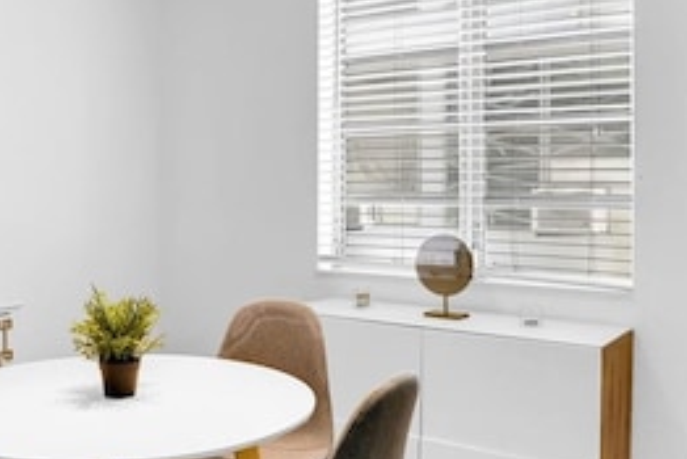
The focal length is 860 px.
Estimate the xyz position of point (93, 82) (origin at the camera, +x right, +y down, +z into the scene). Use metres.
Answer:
(-1.30, -0.76, 4.28)

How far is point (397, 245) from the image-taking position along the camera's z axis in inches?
156

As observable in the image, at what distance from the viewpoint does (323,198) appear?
13.6 feet

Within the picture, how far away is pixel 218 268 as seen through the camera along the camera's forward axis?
447 cm

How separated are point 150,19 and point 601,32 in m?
2.39

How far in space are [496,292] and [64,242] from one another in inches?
82.1

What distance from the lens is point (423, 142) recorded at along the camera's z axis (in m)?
3.87

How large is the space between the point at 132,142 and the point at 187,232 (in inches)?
22.3

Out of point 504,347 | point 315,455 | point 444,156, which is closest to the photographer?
point 315,455

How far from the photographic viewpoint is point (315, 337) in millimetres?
2769

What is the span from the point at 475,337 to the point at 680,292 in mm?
751

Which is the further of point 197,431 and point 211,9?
point 211,9

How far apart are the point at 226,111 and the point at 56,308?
132 centimetres

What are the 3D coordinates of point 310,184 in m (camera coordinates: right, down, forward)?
(-0.17, -0.22, 4.15)

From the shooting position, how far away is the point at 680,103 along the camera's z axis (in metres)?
3.28

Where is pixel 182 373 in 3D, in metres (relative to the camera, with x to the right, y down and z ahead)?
(-0.47, 0.41, 2.45)

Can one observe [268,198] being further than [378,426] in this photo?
Yes

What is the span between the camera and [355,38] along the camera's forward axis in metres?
4.04

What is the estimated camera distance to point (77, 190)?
13.9ft

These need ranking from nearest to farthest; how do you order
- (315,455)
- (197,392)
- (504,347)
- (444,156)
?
(197,392) → (315,455) → (504,347) → (444,156)

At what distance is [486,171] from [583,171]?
0.40 m

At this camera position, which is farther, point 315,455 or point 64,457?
point 315,455

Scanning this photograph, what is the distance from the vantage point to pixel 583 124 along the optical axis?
11.4 feet
